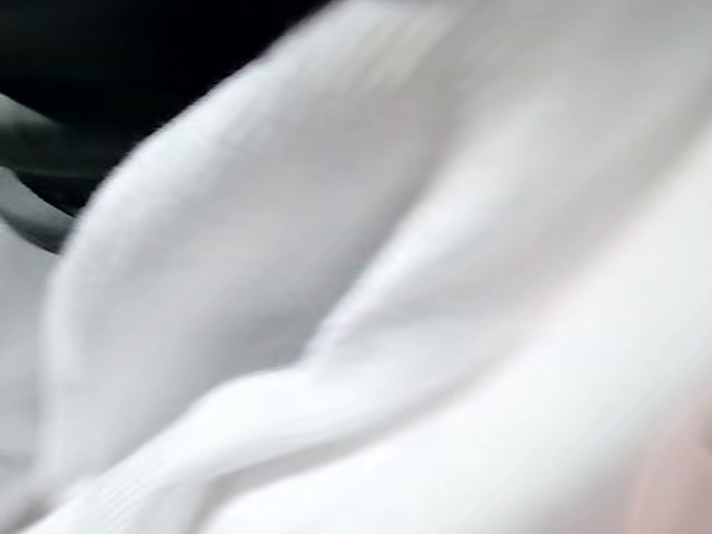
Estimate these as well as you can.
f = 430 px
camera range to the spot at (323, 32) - 2 inches.
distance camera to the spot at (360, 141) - 2 inches.
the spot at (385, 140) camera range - 2 inches.
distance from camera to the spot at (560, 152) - 2 inches.
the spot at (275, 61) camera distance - 2 inches.
